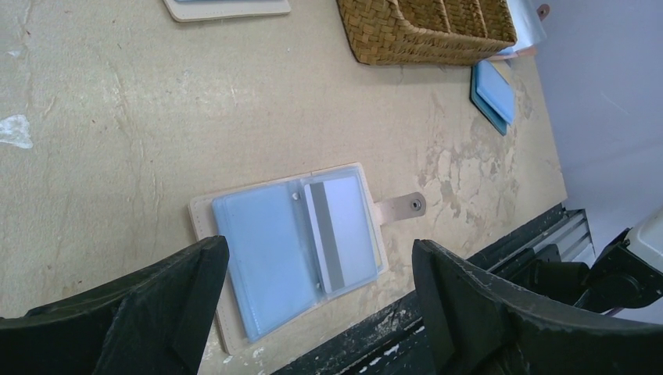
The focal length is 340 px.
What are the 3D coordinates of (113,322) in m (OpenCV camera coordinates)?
(-0.048, 0.029, 0.071)

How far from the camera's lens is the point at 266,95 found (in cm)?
26.4

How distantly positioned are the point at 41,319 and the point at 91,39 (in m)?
0.20

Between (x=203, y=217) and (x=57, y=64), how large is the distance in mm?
115

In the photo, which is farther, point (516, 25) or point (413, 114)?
point (516, 25)

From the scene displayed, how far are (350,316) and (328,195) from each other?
10.5 centimetres

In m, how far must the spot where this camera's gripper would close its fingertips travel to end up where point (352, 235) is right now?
0.14

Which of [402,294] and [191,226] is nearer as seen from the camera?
[191,226]

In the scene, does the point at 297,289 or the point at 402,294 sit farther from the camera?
the point at 402,294

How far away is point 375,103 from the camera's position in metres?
0.34

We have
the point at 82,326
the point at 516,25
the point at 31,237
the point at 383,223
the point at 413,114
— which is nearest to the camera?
the point at 82,326

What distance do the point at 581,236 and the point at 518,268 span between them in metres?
0.29

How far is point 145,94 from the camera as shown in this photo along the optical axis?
0.21 metres

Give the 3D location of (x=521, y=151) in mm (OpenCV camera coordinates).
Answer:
(305, -61, 551)

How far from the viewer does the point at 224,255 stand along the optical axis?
0.15 metres

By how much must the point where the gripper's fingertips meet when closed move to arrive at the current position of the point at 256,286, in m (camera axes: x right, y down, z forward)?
(-0.045, 0.040, 0.076)

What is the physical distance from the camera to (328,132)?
0.981 feet

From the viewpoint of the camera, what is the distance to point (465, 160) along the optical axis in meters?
0.44

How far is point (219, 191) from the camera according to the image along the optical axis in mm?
229

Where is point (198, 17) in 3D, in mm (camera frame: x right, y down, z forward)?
(-95, -119, 232)

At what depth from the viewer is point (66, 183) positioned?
0.587 feet

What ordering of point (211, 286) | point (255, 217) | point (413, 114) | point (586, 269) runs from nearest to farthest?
point (211, 286) → point (255, 217) → point (413, 114) → point (586, 269)

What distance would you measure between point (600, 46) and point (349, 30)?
563 millimetres

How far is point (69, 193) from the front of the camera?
0.18 metres

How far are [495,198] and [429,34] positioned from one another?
0.26 meters

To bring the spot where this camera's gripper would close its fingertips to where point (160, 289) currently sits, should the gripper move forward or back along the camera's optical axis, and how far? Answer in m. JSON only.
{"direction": "back", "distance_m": 0.057}

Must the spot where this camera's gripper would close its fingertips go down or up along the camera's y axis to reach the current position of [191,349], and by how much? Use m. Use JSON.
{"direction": "down", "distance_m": 0.029}
